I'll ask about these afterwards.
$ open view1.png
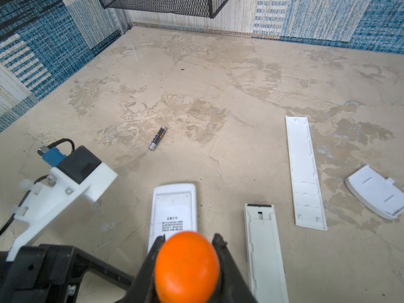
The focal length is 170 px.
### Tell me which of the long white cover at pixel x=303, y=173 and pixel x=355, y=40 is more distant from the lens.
pixel x=355, y=40

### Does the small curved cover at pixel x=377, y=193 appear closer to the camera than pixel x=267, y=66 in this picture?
yes

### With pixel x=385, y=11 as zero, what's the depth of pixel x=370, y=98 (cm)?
-4.6 cm

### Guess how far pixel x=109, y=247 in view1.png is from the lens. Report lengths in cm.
20.2 cm

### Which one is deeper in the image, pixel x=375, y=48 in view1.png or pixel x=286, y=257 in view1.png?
pixel x=375, y=48 in view1.png

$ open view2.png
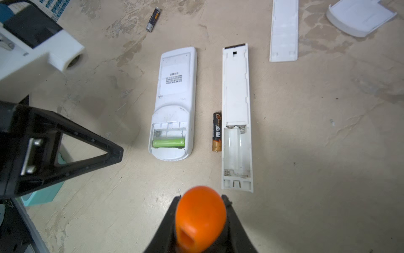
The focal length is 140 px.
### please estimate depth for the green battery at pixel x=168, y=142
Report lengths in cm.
17.5 cm

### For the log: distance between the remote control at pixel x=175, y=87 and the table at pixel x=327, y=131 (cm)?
17.5 cm

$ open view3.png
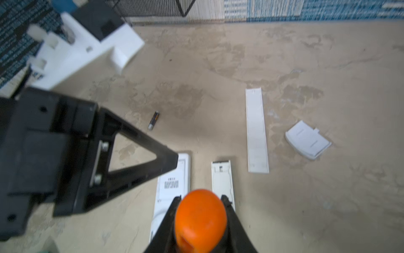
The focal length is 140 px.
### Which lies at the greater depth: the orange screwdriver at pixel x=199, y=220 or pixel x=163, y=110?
pixel x=163, y=110

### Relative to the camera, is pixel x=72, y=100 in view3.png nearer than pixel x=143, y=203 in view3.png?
yes

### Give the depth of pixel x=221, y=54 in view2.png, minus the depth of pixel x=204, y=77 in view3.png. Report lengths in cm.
-13.5 cm

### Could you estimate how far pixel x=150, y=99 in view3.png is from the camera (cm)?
35.1 cm

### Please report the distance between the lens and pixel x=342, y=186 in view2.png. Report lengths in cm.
12.7 cm

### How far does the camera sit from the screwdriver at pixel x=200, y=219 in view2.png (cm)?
5.9 cm

